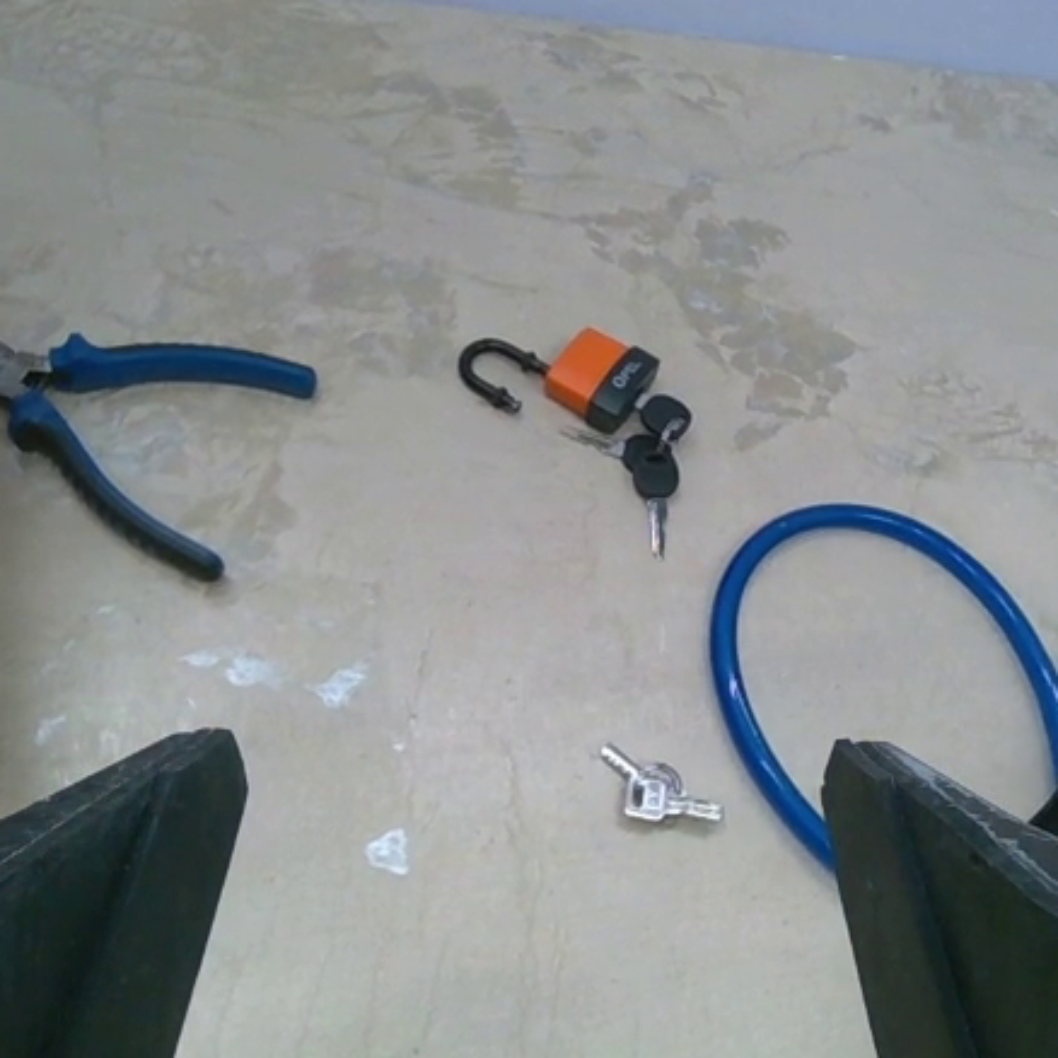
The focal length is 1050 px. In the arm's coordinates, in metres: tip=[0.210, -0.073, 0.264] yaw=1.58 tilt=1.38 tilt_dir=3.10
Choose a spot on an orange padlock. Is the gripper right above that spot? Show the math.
Orange padlock: pixel (602, 373)
Going straight down, the gripper lands at: (395, 1021)
Gap right in the picture ≈ 0.071 m
Gap up in the picture ≈ 0.288 m
Picture right, in the arm's axes = (cos(yaw), sin(yaw)) = (cos(1.58), sin(1.58)) = (-0.009, 1.000)
Picture up, in the arm's axes = (-sin(yaw), cos(yaw)) = (-1.000, -0.009)
Move = gap right × picture right + gap up × picture up = 0.071 × (-0.009, 1.000) + 0.288 × (-1.000, -0.009) = (-0.289, 0.068) m
Goal = tip + move = (0.210, -0.073) + (-0.289, 0.068) = (-0.079, -0.005) m
Length of the move = √((-0.289)² + 0.068²) = 0.297 m
Lined up (within 0.02 m)? 0.297 ≥ 0.02, so no
